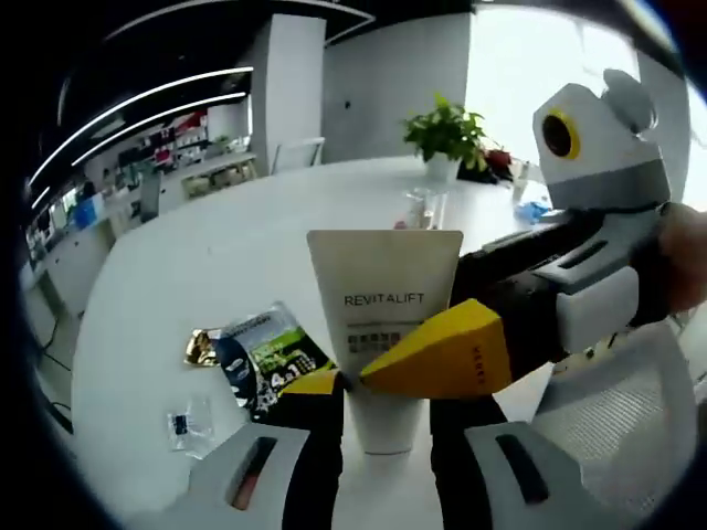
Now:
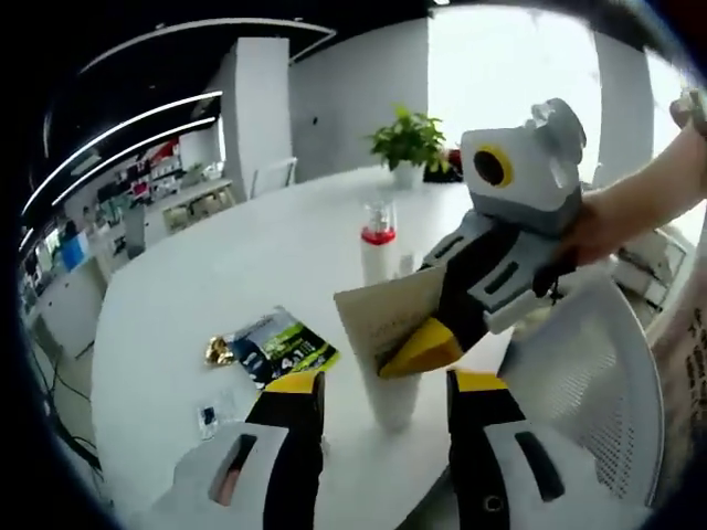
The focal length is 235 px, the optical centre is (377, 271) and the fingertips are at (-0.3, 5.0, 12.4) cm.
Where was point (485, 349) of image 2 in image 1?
[523, 387]
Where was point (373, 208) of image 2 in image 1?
[415, 196]
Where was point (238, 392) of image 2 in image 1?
[216, 403]
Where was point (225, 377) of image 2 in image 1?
[205, 381]
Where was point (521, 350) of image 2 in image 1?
[561, 392]
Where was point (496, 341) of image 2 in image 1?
[538, 377]
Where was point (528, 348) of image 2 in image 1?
[569, 391]
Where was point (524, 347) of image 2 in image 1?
[564, 389]
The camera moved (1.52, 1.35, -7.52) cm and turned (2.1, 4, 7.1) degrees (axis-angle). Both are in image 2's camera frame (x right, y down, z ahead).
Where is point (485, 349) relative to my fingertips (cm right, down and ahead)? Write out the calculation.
In image 1: (523, 387)
Lens distortion: too large to triangulate
Depth by eye ≈ 28.4 cm
Right of the camera ≈ 14.8 cm
Down from the camera ≈ 10.6 cm
Offset = (right, down, depth) - fingertips = (14.8, 10.6, 28.4) - (-0.3, 5.0, 12.4) = (15.1, 5.6, 16.0) cm
Would the fingertips close on that exact spot? no
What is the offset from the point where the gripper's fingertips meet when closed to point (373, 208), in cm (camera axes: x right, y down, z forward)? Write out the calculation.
In image 1: (415, 196)
Lens distortion: small
Corrected for the turn = (415, 196) rotated by (-2.1, -4, -7.1) degrees = (389, 203)
Parallax in x = 389 - 373 = 16 px
Pixels from centre = 389 - 377 = 12 px
Depth = (focal length × move right - pixels from centre × move ahead) / parallax = (235 × 1.52 - 12 × (-7.52)) / 16 = (357.2 - (-90.24)) / 16 = 447.44 / 16 = 28.0 cm
Right of the camera ≈ -0.4 cm
Down from the camera ≈ -7.8 cm
Offset = (right, down, depth) - fingertips = (-0.4, -7.8, 28.0) - (-0.3, 5.0, 12.4) = (-0.1, -12.8, 15.6) cm
Would the fingertips close on that exact spot? no
